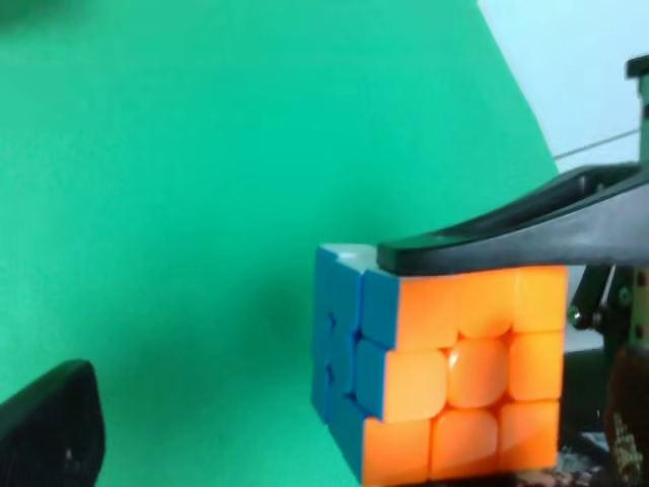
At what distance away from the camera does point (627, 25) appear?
2.507 feet

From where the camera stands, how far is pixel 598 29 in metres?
0.779

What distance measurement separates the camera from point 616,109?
0.783 m

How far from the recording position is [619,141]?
0.793 meters

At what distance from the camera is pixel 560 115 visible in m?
0.815

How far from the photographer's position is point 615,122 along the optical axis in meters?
0.789

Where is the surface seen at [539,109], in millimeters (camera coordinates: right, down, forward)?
(286, -173, 821)

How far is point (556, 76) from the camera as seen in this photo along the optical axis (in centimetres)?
80.1

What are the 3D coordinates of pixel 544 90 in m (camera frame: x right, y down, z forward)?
(0.288, -0.195, 0.812)

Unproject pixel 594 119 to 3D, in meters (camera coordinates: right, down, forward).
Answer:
(0.349, -0.156, 0.800)

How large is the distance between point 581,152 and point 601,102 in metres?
0.066

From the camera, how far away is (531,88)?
81.5cm

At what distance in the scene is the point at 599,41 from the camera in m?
0.780
